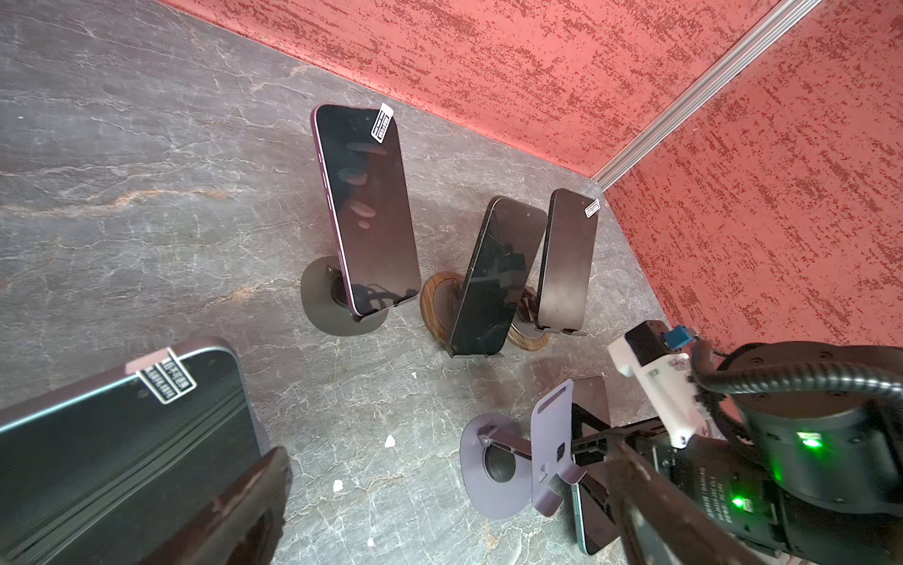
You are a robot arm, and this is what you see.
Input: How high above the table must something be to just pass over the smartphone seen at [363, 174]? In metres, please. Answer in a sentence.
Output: The top of the smartphone seen at [363, 174] is 0.131 m above the table.
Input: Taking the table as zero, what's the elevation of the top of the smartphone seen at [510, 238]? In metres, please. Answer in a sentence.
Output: The top of the smartphone seen at [510, 238] is 0.131 m above the table.
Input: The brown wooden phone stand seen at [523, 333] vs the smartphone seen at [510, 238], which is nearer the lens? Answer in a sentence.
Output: Weighing the brown wooden phone stand seen at [523, 333] against the smartphone seen at [510, 238] for camera distance, the nearer is the smartphone.
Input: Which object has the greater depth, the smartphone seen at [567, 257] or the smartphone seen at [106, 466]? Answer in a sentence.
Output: Between the smartphone seen at [567, 257] and the smartphone seen at [106, 466], the one lying at greater depth is the smartphone seen at [567, 257].
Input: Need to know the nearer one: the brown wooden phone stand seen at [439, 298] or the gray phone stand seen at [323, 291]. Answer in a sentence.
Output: The nearer to the camera, of the brown wooden phone stand seen at [439, 298] and the gray phone stand seen at [323, 291], is the gray phone stand.
